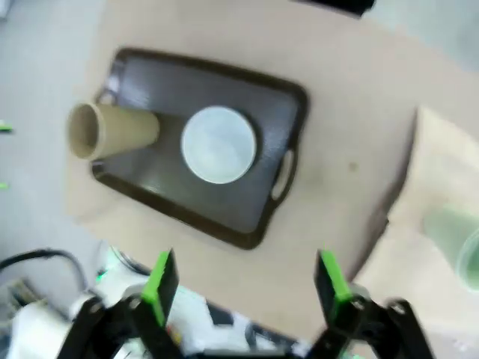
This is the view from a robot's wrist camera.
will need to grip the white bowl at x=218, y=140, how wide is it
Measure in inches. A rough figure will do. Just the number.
5
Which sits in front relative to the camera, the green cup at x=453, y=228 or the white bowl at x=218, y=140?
green cup
